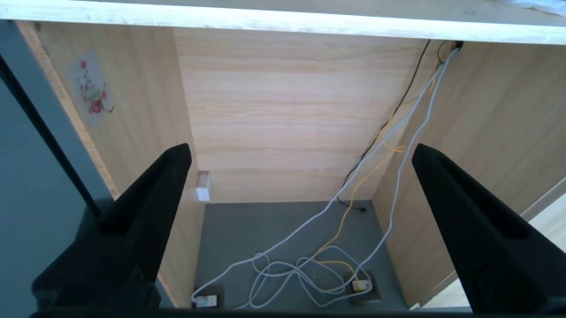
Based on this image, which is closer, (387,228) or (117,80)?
(117,80)

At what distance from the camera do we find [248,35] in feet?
2.535

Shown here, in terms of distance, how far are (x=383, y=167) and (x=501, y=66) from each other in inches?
22.18

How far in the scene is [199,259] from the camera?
112.5 cm

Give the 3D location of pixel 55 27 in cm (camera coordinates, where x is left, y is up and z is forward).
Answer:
(24.5, 15.3, 31.6)

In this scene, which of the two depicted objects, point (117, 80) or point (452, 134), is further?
point (452, 134)

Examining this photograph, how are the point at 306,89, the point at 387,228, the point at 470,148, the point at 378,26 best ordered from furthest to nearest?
the point at 387,228, the point at 306,89, the point at 470,148, the point at 378,26

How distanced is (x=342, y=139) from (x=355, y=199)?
0.368 meters

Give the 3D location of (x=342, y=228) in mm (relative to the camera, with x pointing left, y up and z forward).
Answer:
(-238, -243, 1245)

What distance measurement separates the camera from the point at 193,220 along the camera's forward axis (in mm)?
1036

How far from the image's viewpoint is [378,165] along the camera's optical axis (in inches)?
46.69

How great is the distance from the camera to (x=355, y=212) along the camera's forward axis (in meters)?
1.294

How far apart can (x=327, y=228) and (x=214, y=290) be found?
1.627 ft

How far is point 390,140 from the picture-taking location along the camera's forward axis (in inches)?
42.82

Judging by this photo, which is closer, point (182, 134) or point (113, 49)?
point (113, 49)

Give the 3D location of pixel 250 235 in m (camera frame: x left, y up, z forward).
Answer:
(0.137, -0.262, 1.197)

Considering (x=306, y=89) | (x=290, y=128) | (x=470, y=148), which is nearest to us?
(x=470, y=148)

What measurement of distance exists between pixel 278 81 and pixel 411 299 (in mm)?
870

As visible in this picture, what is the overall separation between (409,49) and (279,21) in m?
0.698

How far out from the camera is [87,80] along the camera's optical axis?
1.226 ft

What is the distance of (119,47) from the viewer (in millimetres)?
461

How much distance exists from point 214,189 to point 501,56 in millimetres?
991

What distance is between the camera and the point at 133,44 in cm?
51.6
